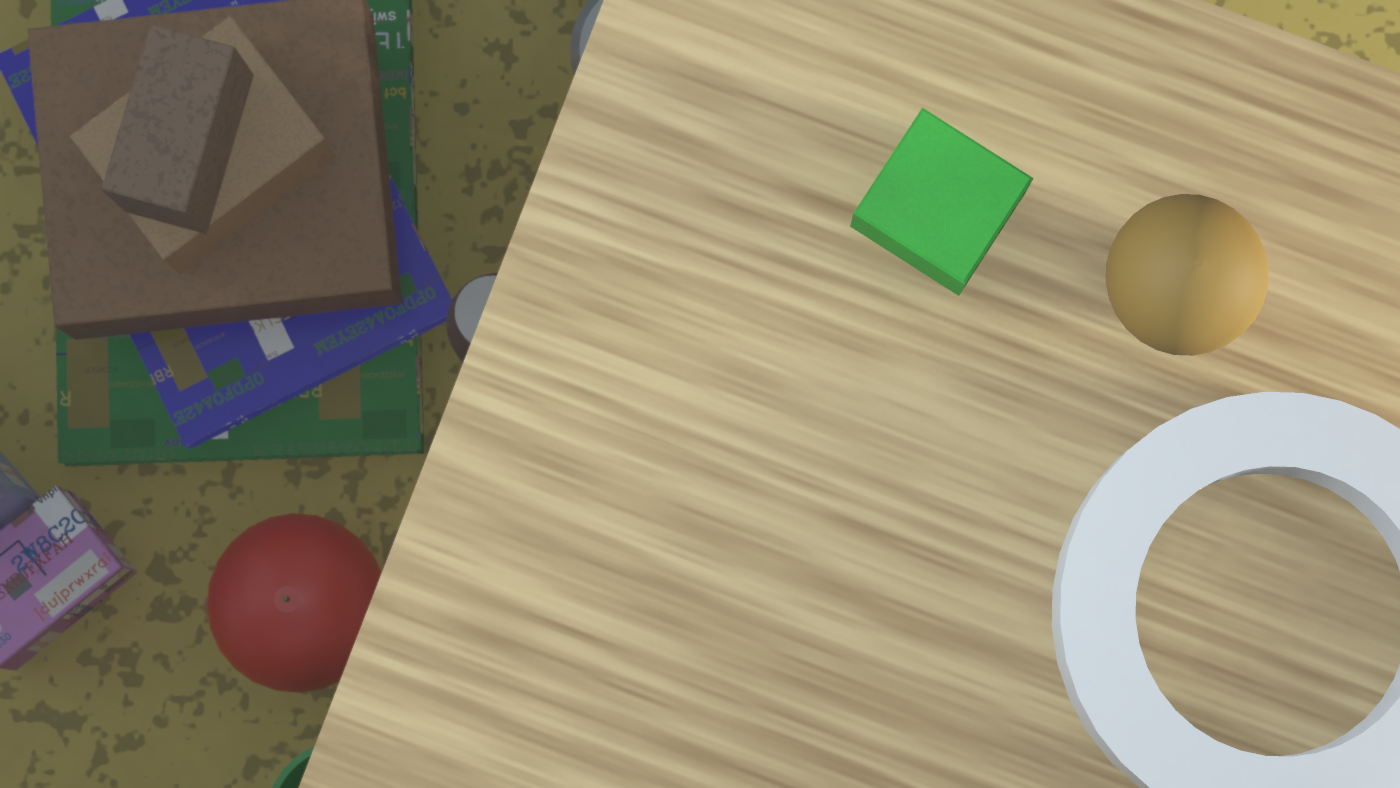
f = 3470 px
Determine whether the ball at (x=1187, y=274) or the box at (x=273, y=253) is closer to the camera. ball
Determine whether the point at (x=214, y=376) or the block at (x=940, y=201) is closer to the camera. block at (x=940, y=201)
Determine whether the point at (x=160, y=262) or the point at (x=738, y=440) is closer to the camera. point at (x=738, y=440)
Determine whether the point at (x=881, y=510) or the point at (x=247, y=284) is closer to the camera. point at (x=881, y=510)
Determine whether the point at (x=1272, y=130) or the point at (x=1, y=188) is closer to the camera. point at (x=1272, y=130)
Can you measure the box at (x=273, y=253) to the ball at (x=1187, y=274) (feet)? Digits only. 2.1
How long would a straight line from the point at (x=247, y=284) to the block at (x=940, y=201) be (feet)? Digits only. 2.0
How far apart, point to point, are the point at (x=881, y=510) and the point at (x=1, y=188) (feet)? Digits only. 2.4
